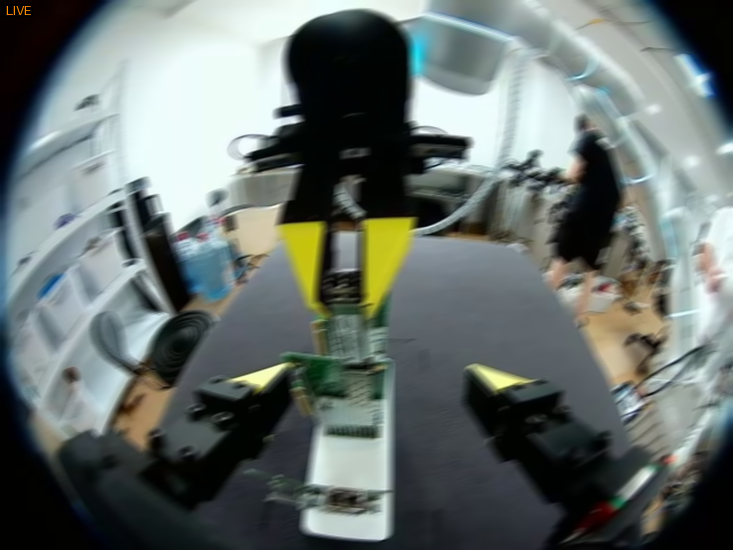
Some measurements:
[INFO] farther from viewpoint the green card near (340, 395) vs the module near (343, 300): the green card
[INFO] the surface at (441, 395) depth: 26.7 centimetres
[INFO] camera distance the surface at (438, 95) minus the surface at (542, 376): 186.5 centimetres
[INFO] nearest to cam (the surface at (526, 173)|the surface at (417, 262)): the surface at (417, 262)
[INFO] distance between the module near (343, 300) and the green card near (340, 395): 8.7 centimetres
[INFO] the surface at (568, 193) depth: 146.9 centimetres
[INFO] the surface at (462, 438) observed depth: 21.6 centimetres
